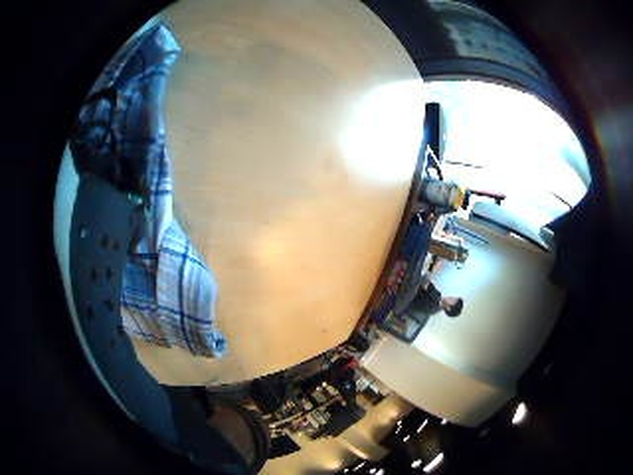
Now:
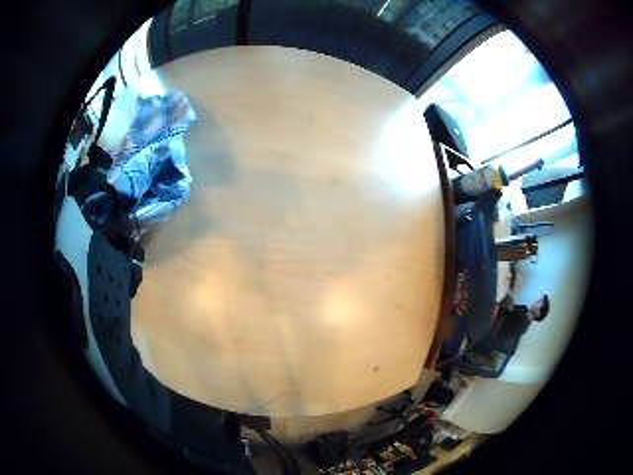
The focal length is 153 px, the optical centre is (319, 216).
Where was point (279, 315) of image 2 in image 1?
[267, 316]
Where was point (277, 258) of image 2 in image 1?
[272, 267]
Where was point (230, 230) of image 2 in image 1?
[220, 235]
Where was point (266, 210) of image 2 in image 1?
[266, 215]
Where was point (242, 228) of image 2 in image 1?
[235, 234]
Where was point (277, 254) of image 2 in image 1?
[273, 263]
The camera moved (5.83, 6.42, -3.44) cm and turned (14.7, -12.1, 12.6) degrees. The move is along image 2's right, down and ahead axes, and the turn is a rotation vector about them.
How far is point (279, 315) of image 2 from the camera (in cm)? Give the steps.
Match in image 1: (267, 316)
Lens distortion: too large to triangulate
Depth by eye ≈ 19.7 cm
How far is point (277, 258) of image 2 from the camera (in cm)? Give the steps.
Match in image 1: (272, 267)
Lens distortion: small
Corrected for the turn = (272, 267) rotated by (-14.7, 12.1, -12.6) degrees = (319, 320)
Shift in y = 320 - 258 = 62 px
Pixels from centre = 320 - 216 = 104 px
Depth = (focal length * move down - pixels from centre * move ahead) / shift = (153 * 6.42 - 104 * (-3.44)) / 62 = (982.26 - (-357.76)) / 62 = 1340.02 / 62 = 21.6 cm
